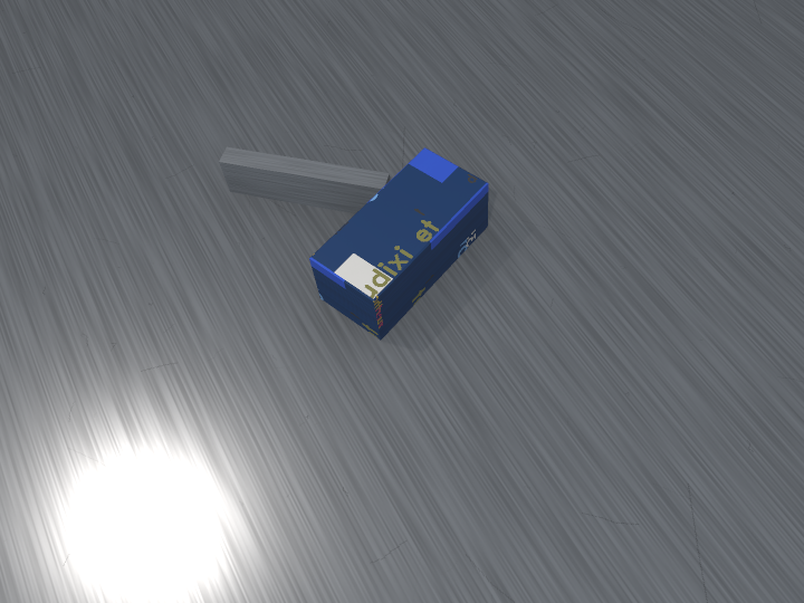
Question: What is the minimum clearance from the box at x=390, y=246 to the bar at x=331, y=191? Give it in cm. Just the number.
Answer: 0.6

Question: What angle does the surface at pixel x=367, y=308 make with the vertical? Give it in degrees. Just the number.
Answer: 0

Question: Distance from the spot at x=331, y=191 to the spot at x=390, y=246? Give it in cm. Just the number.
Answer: 6.6

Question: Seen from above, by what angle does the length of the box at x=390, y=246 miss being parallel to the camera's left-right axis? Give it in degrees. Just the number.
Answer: 50

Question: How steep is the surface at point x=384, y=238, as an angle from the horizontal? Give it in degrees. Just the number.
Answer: 0

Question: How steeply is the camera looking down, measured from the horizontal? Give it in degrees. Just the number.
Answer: 57

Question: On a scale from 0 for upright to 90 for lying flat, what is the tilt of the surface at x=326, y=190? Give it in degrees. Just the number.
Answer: 0

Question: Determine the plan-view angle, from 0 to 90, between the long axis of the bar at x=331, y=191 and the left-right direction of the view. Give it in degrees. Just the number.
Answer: 15

